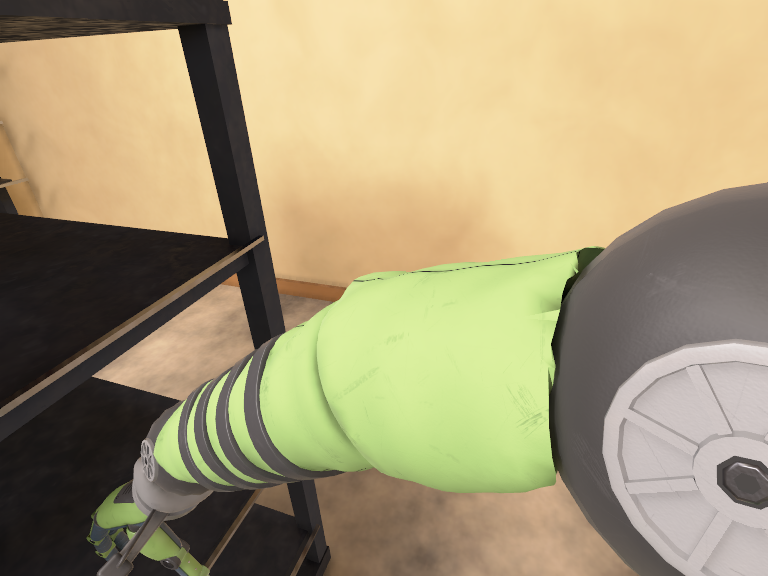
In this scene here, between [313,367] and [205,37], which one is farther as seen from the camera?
[205,37]

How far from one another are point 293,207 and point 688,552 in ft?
8.420

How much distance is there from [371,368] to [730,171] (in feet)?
7.091

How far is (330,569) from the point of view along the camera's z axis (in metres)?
1.318

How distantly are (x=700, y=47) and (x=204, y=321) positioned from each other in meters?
2.688

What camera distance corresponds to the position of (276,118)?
2.287m

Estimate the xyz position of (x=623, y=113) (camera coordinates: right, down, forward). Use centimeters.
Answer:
(97.6, -71.1, 174.9)

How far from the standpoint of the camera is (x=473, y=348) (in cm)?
11.5

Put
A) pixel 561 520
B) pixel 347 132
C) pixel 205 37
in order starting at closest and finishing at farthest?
pixel 205 37 → pixel 561 520 → pixel 347 132

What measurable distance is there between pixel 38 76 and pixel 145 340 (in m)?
1.850

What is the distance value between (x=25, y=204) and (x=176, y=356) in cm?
209.8

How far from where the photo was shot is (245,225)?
2.489 ft

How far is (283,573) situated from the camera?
111.0cm

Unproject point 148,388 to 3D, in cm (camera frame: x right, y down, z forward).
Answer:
(-114.2, 48.7, 208.1)

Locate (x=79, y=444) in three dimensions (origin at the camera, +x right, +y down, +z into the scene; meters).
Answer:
(-0.737, 0.379, 1.039)

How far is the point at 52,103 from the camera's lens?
2776 millimetres

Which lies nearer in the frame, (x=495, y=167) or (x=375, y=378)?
(x=375, y=378)

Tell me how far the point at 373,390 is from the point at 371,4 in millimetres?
2152

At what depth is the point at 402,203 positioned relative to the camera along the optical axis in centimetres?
227.1

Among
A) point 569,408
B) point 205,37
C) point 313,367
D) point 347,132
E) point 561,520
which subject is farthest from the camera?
point 347,132

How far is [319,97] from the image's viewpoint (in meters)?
2.152

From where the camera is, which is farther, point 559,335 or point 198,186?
point 198,186

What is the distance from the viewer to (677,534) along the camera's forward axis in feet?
0.249
